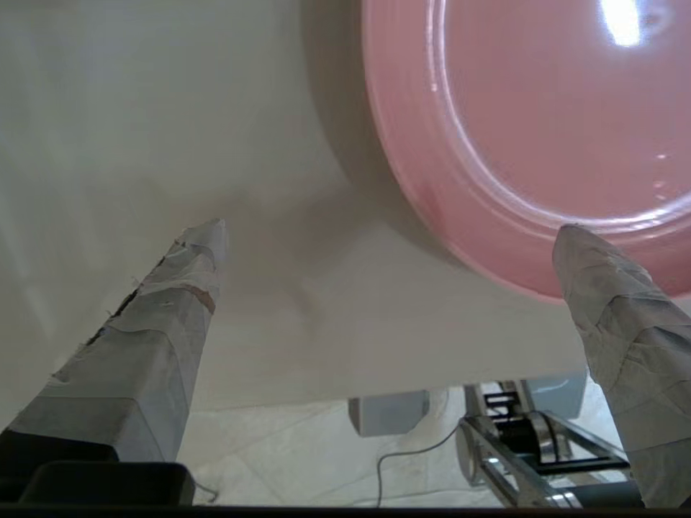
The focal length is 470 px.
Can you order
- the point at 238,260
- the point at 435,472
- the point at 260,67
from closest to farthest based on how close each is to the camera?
the point at 260,67 < the point at 238,260 < the point at 435,472

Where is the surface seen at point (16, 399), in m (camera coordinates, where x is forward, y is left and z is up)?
(0.217, 0.153, -0.065)

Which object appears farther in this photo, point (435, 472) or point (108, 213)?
point (435, 472)

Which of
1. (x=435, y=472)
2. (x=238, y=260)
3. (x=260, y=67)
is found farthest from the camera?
(x=435, y=472)

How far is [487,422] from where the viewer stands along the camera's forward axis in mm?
825

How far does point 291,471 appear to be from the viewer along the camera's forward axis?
153.7cm

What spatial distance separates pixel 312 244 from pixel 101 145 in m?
0.084

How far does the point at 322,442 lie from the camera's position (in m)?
1.484

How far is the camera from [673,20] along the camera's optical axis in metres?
0.159

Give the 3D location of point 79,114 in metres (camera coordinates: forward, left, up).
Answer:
(0.163, 0.092, 0.050)

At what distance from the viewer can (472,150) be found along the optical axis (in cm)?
17.3

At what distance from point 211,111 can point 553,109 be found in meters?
0.124

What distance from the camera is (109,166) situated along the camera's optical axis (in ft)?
0.563

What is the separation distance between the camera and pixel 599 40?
0.526 feet

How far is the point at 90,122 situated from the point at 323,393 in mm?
149

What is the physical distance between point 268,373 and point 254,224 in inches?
2.91

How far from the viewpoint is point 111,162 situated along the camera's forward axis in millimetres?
171

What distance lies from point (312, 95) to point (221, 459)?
61.73 inches

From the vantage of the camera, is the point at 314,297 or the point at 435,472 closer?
the point at 314,297

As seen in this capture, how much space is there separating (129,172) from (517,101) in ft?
0.472

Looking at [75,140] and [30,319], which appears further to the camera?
[30,319]

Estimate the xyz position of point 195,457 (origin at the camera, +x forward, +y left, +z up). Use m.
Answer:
(1.494, 0.481, -0.639)

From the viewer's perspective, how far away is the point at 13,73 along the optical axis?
0.513ft
